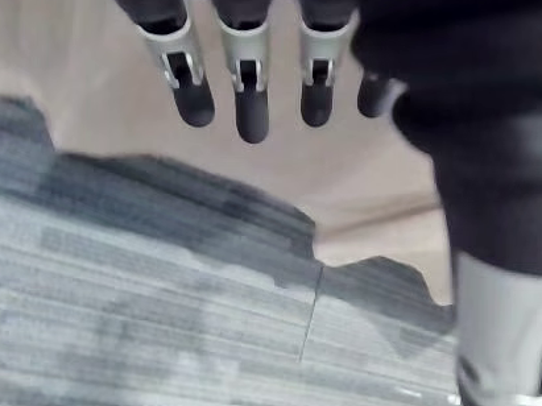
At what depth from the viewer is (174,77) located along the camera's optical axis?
0.452 ft

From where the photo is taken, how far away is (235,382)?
2.398 feet

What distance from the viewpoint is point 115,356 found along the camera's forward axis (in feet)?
2.114

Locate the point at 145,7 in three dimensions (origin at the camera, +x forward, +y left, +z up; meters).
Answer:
(0.088, 0.027, 0.043)

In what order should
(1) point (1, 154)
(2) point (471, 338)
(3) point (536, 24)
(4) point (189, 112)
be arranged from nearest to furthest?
(3) point (536, 24)
(2) point (471, 338)
(4) point (189, 112)
(1) point (1, 154)

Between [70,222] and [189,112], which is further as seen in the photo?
[70,222]

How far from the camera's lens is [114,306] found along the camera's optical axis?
64.8 cm

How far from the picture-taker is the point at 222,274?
2.391 ft

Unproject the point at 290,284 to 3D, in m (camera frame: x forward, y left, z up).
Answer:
(0.791, -0.040, -0.158)

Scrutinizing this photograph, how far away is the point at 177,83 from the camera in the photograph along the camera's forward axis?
140mm

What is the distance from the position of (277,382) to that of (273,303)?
146 millimetres

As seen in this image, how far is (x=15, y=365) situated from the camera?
588mm

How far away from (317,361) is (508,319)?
2.632ft

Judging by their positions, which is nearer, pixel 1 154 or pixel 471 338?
pixel 471 338

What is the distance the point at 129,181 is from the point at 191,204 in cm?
10.8

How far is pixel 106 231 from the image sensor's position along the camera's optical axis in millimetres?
646

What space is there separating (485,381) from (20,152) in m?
0.671

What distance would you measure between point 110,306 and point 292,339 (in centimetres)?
33.9

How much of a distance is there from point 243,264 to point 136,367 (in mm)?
234

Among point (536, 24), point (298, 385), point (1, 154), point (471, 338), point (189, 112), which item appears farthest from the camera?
point (298, 385)

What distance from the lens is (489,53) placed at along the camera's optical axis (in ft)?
0.156

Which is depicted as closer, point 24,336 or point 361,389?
point 24,336

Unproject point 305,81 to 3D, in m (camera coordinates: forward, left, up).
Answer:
(0.163, -0.014, 0.051)
